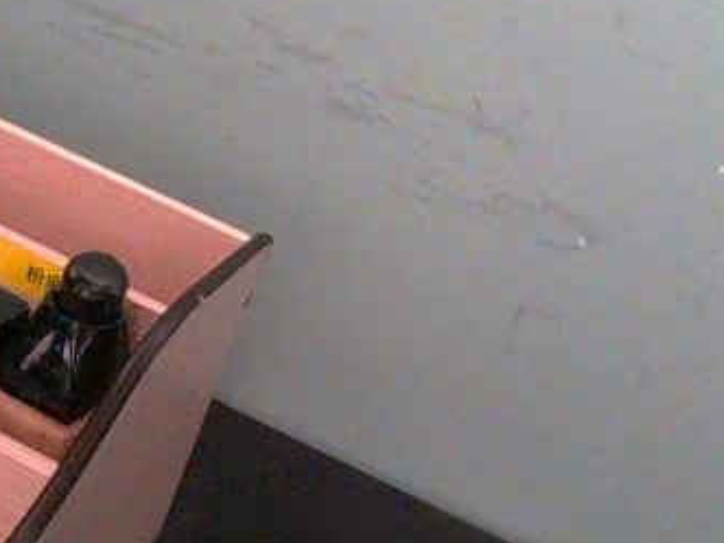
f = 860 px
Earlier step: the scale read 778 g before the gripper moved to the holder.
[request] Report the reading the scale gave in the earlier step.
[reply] The scale read 778 g.
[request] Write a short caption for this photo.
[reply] Dark bottle in a wooden organizer
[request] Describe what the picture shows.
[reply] A glossy black bottle stands in a pinkish wooden holder with a dark-edged side panel, beside a scuffed grey surface.
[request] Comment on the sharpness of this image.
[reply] The image is rather soft and grainy, with little fine detail.
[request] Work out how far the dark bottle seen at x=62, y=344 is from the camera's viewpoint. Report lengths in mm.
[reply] 212 mm
